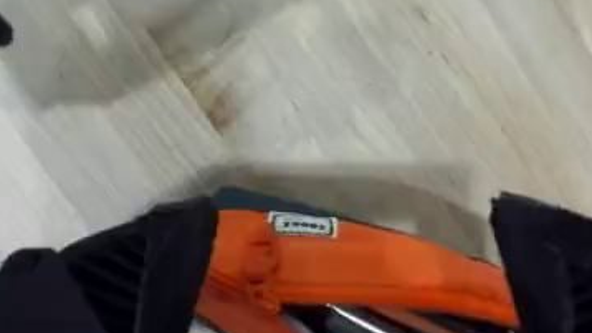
### depth from camera for point (91, 161)
In mm, please.
It's about 359 mm away.

### Does point (184, 38) fall at a range of less than 550 mm from the camera? (yes/no)
Yes.

### Does point (587, 144) appear closer to the camera than point (257, 269) in this picture? (yes/no)
No.

### the camera and point (219, 332) more than 220 mm apart? (yes/no)
Yes.

### depth from camera for point (369, 4)
In mm, please.
371 mm.

